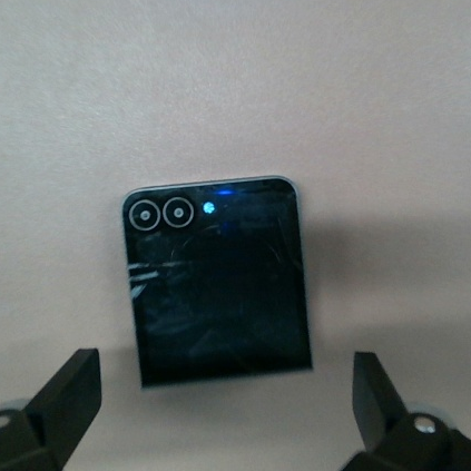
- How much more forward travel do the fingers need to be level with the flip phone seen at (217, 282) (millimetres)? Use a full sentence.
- The flip phone seen at (217, 282) lies ahead of the gripper tips, along the gripper axis, by 23 mm.
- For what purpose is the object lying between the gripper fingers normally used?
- Making calls and taking photographs.
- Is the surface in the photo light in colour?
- Yes, the surface is light in colour.
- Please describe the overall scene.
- A dark, nearly square folded phone with two round camera lenses lies on a plain, pale surface. Two black gripper fingers enter the view from the lower left and lower right corners. Soft shadows fall across the surface to the right of the phone.
